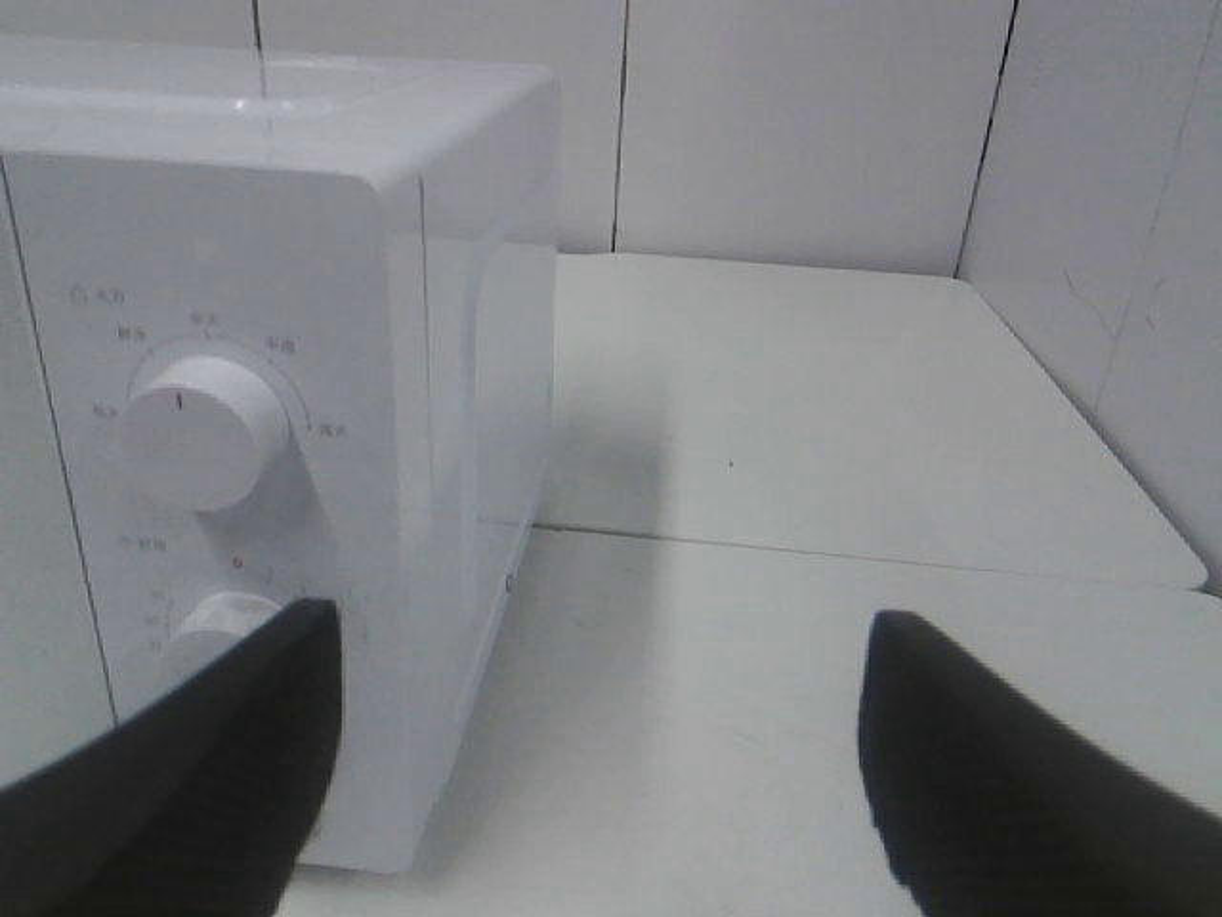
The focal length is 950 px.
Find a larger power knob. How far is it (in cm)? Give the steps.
Location: (205, 428)
Edge pixels: (152, 493), (249, 371)
Apparent size = √((249 − 152)² + (493 − 371)²) = 156 px
True size ≈ 4.0 cm
Distance from the camera = focal length × true size ÷ apparent size = 950 × 4.0 ÷ 156 = 24.4 cm
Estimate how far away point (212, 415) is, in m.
0.23
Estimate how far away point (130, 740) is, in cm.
7.7
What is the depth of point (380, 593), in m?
0.27
